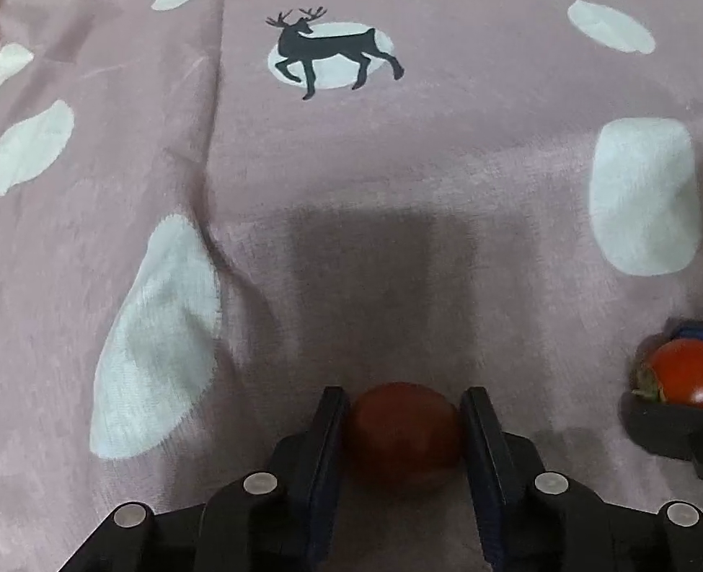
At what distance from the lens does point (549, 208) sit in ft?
0.444

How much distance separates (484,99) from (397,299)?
116 millimetres

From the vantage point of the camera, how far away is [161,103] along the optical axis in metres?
0.195

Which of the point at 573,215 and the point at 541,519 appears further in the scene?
the point at 573,215

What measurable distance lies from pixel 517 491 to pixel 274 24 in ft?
0.889

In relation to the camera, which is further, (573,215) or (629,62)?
(629,62)

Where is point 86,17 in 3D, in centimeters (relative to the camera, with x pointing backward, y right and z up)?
(-27.4, -23.1, 22.0)

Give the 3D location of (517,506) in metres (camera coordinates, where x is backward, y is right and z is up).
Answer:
(-0.070, 0.029, -0.040)

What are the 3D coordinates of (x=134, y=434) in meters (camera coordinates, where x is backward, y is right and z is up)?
(-0.097, -0.055, -0.036)

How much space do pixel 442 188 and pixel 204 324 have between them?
7.9 centimetres

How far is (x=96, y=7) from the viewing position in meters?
0.282

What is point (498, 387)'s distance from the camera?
0.409ft

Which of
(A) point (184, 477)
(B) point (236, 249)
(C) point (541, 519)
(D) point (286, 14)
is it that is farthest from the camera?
(D) point (286, 14)

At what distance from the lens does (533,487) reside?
72 mm

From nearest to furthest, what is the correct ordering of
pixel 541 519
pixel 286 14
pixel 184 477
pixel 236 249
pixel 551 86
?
pixel 541 519 < pixel 184 477 < pixel 236 249 < pixel 551 86 < pixel 286 14

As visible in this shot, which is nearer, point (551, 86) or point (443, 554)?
point (443, 554)

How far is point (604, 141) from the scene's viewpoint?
135mm

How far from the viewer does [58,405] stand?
0.130m

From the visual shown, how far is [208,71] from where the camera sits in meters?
0.207

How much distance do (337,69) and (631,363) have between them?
0.187 metres

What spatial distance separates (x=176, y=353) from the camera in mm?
105

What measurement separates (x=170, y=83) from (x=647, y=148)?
22.7cm

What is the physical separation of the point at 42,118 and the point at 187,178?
16.8 cm
